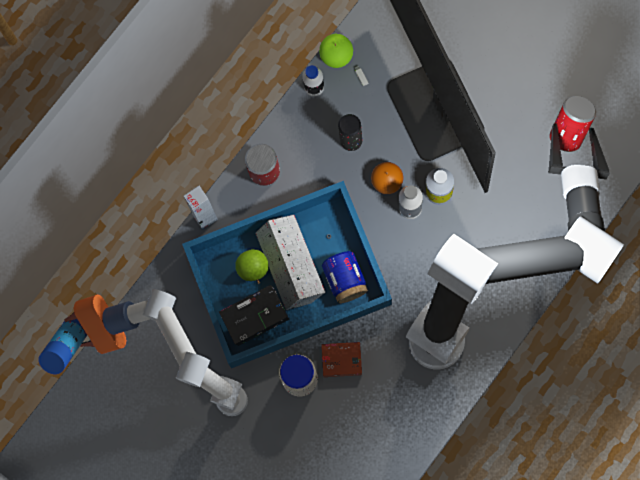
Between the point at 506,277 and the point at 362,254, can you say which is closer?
the point at 506,277

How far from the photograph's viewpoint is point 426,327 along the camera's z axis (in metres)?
3.680

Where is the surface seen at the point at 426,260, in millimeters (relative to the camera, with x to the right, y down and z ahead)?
(248, 48, 3925)

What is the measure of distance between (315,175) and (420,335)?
50.6 cm

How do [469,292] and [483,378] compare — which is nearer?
[469,292]

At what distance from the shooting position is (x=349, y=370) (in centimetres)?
384.7

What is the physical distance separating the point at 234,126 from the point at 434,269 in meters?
1.436

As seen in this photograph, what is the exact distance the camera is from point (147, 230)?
15.123 feet

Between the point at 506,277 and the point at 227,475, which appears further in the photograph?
the point at 227,475

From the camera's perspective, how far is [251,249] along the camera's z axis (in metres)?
3.948

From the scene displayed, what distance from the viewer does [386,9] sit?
160.17 inches

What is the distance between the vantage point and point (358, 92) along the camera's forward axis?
4.025 metres

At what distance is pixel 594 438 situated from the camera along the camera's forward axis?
174.25 inches

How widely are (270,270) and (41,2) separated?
133.2 cm

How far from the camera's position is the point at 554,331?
449.4 centimetres

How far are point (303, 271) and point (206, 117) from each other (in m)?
0.962

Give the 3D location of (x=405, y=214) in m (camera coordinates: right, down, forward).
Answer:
(0.199, -0.059, 3.916)
